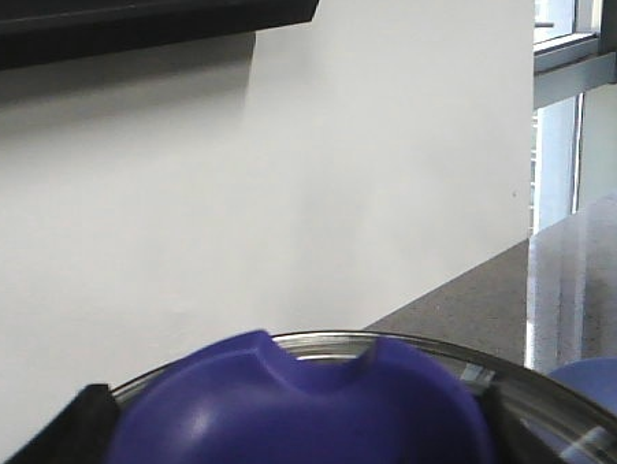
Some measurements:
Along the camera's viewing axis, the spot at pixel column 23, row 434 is 449 mm out.
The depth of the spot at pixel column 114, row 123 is 444 mm.
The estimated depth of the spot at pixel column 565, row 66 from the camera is 1364 mm.
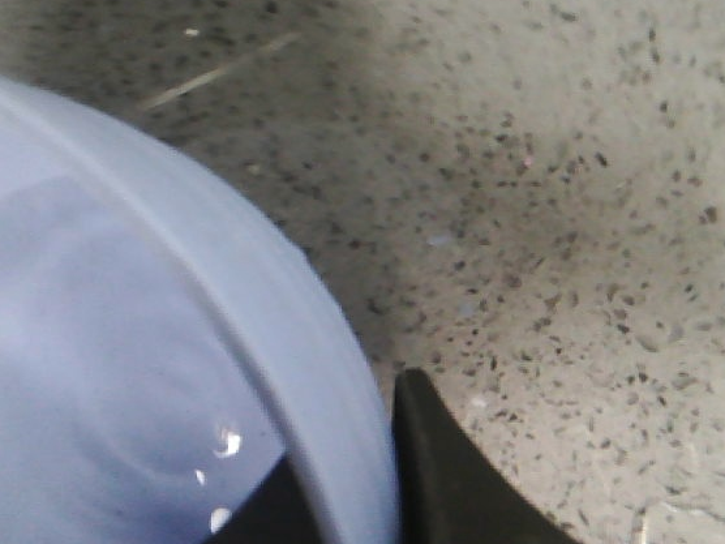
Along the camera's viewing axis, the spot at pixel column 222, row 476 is 148 mm out.
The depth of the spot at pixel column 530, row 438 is 141 mm.
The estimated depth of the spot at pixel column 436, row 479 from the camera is 80 mm.
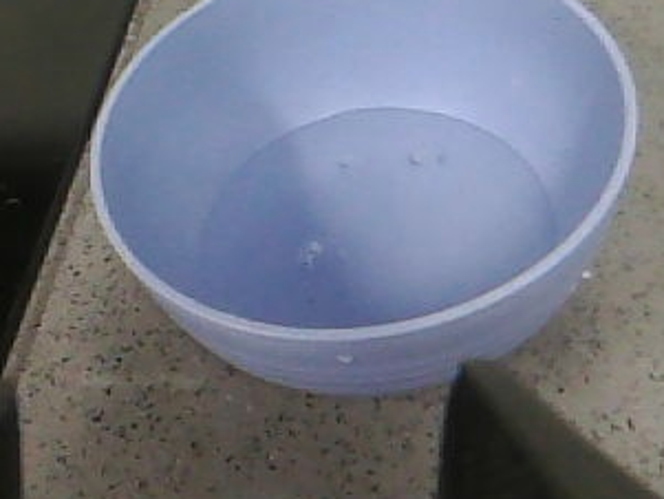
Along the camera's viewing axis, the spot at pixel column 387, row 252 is 341 mm out.
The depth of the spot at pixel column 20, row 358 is 350 mm.
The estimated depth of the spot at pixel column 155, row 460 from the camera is 320 mm.
